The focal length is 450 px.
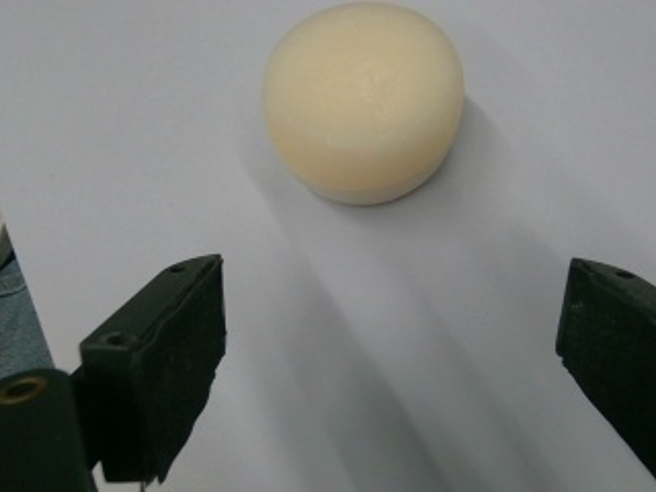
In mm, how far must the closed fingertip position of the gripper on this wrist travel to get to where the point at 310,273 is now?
43

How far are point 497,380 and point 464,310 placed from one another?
23mm

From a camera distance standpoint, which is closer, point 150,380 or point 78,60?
point 150,380

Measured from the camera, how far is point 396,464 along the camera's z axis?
125 millimetres

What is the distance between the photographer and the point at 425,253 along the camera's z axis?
5.82 inches

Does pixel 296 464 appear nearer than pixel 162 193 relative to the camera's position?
Yes

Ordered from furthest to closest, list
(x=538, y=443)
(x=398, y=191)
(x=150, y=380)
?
1. (x=398, y=191)
2. (x=538, y=443)
3. (x=150, y=380)

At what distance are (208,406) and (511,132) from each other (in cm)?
14.1

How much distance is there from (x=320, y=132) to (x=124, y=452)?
9.9 centimetres

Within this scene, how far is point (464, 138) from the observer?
163 millimetres

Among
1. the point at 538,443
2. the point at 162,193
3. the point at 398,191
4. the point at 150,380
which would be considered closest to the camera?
the point at 150,380

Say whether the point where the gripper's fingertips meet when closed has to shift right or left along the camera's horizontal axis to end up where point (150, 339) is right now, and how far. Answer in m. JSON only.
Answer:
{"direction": "left", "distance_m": 0.040}

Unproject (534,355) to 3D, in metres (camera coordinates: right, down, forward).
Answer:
(0.062, 0.033, 0.131)

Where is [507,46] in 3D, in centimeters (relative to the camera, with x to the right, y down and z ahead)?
(7.3, -8.1, 17.6)

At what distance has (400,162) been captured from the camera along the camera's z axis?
135 millimetres

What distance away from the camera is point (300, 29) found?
149mm

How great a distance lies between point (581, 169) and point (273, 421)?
0.133 meters

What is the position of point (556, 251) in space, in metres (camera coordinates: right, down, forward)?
(0.075, 0.002, 0.142)

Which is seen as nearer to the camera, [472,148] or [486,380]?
[486,380]

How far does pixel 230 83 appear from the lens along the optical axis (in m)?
0.187

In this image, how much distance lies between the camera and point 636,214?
143 millimetres

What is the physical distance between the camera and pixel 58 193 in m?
0.177

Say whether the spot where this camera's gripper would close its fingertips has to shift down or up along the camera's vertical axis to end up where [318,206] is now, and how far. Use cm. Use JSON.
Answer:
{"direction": "up", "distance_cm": 2.1}

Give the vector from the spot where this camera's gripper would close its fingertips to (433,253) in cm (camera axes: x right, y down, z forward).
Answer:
(2.1, -0.4, 3.6)

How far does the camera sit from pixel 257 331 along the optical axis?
0.146 metres

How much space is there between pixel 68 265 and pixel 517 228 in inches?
6.26

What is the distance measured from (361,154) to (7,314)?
0.798 feet
